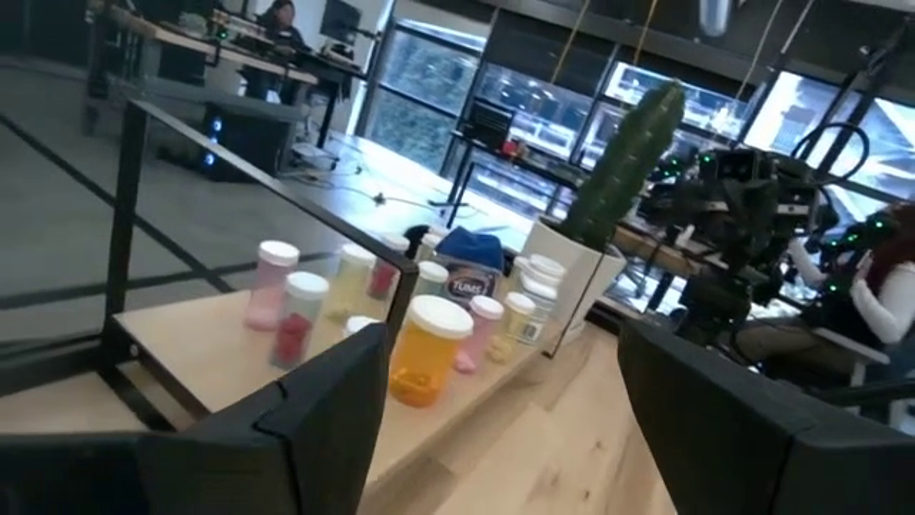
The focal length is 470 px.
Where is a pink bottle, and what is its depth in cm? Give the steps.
Position in the image: (278, 255)
Opposite edges: (262, 329), (281, 243)
Apparent span = sqrt((281 - 262)^2 + (329 - 243)^2) = 88 px
Actual span: about 6.5 cm
Depth = focal length * actual span / apparent span = 470 * 6.5 / 88 = 34.7 cm
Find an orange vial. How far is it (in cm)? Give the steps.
Position in the image: (439, 322)
Opposite edges: (399, 401), (449, 301)
Apparent span = sqrt((449 - 399)^2 + (401 - 301)^2) = 112 px
Actual span: about 7.7 cm
Depth = focal length * actual span / apparent span = 470 * 7.7 / 112 = 32.3 cm
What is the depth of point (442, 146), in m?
4.957
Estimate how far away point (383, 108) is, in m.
5.080
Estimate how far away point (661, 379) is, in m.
0.087
